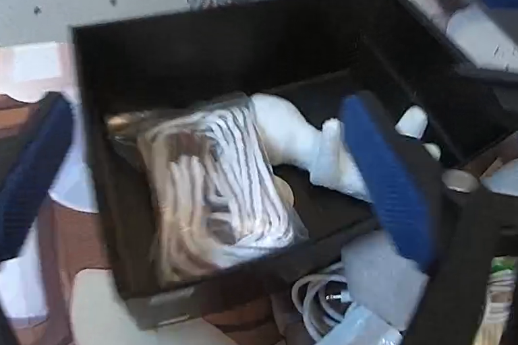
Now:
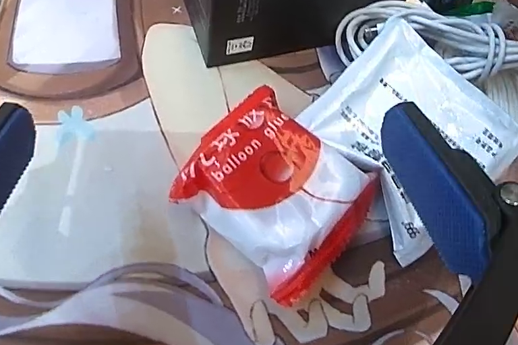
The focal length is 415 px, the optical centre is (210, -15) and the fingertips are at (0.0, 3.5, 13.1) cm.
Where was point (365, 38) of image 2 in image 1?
[325, 308]
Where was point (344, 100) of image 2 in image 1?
out of view
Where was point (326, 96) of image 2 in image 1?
out of view
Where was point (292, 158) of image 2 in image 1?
out of view
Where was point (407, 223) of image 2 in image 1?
out of view
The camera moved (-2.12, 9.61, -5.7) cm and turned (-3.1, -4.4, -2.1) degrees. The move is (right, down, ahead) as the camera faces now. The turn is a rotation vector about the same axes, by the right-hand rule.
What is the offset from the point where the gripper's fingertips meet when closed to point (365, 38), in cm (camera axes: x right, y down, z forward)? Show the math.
Same point in image 1: (325, 308)
Lens distortion: too large to triangulate
Depth by eye: about 18.5 cm
Right of the camera: about 7.3 cm
Down from the camera: about 2.5 cm
Offset = (right, down, depth) - fingertips = (7.3, 2.5, 18.5) - (0.0, 3.5, 13.1) = (7.3, -1.0, 5.4) cm
Between the fingers? no
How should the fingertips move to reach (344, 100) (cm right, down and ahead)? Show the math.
Same point in image 1: out of view, so can't triangulate
Depth by eye: about 15.5 cm
Right of the camera: about 5.3 cm
Down from the camera: about 4.6 cm
Offset = (right, down, depth) - fingertips = (5.3, 4.6, 15.5) - (0.0, 3.5, 13.1) = (5.3, 1.1, 2.4) cm
Between the fingers? no
